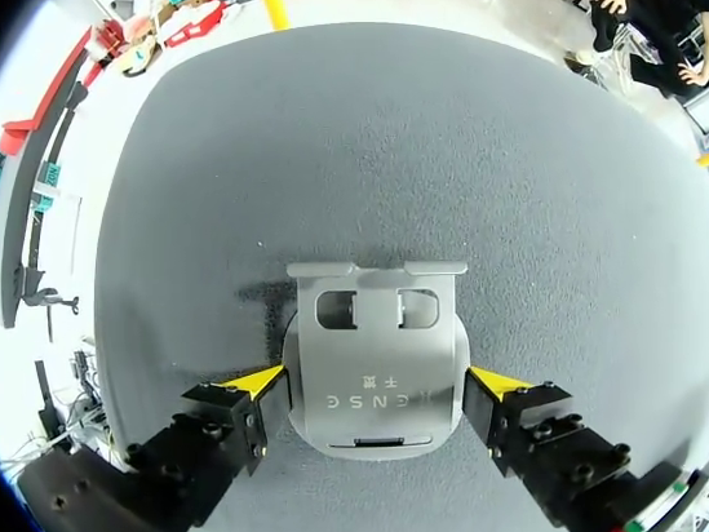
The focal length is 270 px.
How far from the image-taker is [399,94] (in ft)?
0.402

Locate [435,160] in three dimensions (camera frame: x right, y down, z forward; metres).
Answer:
(0.038, -0.050, 0.118)

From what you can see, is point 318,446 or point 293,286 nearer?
point 318,446

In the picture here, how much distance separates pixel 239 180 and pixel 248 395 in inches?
3.89

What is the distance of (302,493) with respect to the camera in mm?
108

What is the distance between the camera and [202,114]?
0.424 feet

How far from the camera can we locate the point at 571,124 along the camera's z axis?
116mm

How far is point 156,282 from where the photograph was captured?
12.1cm

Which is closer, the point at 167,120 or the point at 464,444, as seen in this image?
the point at 464,444

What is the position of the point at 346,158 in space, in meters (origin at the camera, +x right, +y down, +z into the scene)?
(-0.004, -0.050, 0.121)

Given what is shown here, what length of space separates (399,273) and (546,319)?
3.26 inches

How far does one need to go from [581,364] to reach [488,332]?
0.069 meters

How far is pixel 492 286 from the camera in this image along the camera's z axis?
11.2 cm

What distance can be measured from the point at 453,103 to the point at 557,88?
0.094m

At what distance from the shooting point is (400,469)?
0.107 m

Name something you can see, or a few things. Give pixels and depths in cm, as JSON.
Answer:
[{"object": "grey metal phone stand", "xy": [373, 359], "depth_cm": 9.5}]

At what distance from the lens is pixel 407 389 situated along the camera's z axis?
0.305 feet
